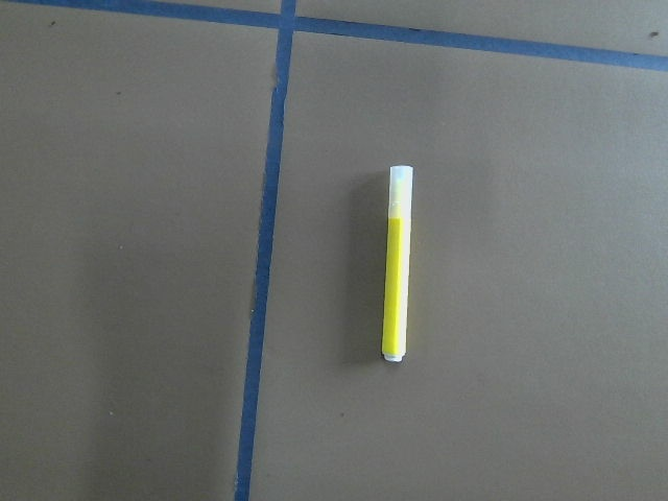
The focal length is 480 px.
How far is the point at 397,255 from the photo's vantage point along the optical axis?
33.0 cm

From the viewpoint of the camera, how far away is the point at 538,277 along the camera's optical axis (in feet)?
1.130

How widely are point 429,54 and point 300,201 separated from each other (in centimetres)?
13.8

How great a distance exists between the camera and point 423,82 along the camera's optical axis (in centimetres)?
34.0

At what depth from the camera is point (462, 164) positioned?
1.121ft

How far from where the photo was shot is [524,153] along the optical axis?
1.126ft

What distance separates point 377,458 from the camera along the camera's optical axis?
34.2 cm

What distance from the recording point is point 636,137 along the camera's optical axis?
346 mm

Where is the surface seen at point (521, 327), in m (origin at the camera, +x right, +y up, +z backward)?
(0.133, -0.056, -0.345)

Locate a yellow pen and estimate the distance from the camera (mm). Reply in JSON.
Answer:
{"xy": [396, 263], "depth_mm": 330}

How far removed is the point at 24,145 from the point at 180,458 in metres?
0.242

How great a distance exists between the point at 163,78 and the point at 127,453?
261 mm

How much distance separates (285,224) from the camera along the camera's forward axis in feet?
1.108

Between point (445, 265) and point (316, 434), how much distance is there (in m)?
0.150

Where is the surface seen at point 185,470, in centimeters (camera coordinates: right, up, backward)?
(-10.5, -15.5, -33.7)
